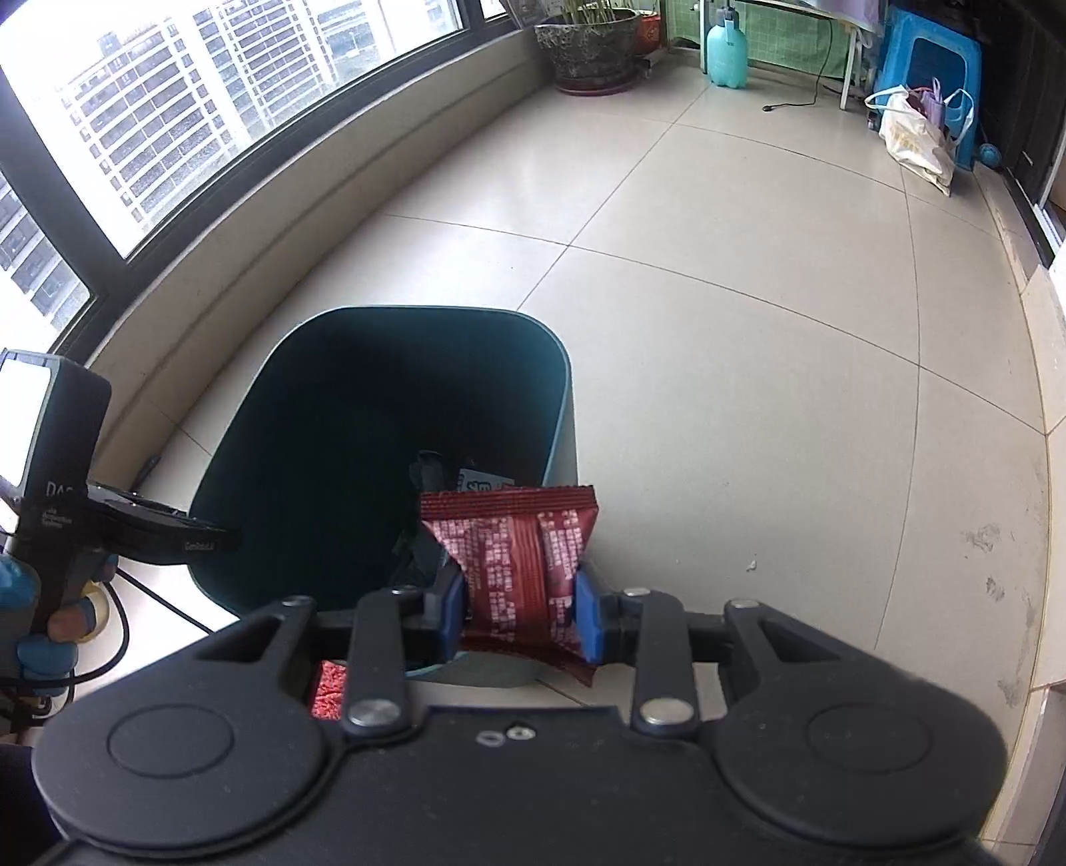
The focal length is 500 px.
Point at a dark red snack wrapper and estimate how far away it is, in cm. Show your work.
Pixel: (516, 542)
Edges: (509, 487), (509, 652)
Span in the image = 652 − 487 = 165 px
Actual span ≈ 4.4 cm
Distance from the camera = focal length × actual span / span in the image = 500 × 4.4 / 165 = 13.3 cm
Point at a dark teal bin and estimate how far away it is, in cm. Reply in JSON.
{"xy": [364, 389], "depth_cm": 40.0}
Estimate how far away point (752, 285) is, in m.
0.672
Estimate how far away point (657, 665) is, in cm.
7.0
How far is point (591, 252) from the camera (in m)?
0.758
